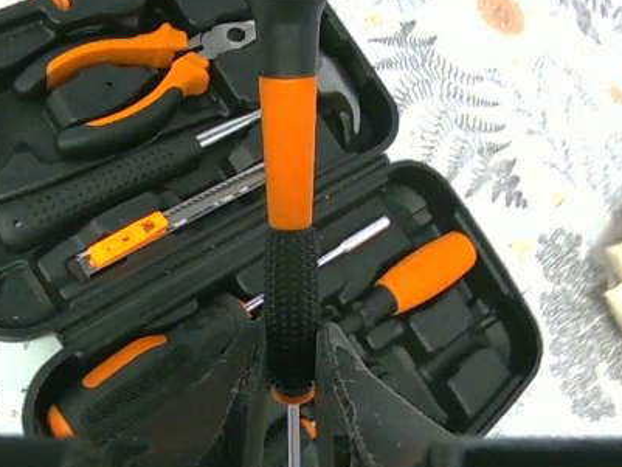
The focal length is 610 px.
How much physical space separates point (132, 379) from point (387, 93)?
0.704 feet

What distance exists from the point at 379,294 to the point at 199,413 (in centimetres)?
23.5

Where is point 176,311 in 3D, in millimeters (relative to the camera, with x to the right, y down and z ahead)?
(-61, 35, 273)

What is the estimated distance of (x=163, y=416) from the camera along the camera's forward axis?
0.286 ft

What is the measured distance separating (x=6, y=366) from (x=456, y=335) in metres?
0.225

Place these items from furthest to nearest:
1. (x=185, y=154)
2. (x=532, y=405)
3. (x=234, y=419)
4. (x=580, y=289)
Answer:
1. (x=580, y=289)
2. (x=532, y=405)
3. (x=185, y=154)
4. (x=234, y=419)

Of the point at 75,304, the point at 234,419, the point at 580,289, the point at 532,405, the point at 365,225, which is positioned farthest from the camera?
the point at 580,289

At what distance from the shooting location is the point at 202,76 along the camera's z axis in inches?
12.56

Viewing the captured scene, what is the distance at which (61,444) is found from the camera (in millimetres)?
33

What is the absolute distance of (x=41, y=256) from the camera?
269mm

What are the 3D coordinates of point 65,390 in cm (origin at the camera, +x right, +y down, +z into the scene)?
(-10.1, 6.4, 24.3)

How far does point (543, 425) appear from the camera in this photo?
36.4cm

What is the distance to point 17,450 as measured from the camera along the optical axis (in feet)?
0.108

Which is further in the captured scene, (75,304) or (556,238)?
(556,238)

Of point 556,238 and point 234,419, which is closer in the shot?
point 234,419

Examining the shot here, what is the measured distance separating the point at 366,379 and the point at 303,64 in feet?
0.195

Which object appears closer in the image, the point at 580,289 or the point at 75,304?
the point at 75,304

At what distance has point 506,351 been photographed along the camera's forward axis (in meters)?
0.350

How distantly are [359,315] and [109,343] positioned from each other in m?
0.123

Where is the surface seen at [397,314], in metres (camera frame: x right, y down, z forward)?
(0.046, 0.043, 0.323)

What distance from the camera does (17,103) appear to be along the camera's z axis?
292 millimetres

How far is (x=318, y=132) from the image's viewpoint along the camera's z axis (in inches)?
13.25

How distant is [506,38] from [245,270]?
0.984ft
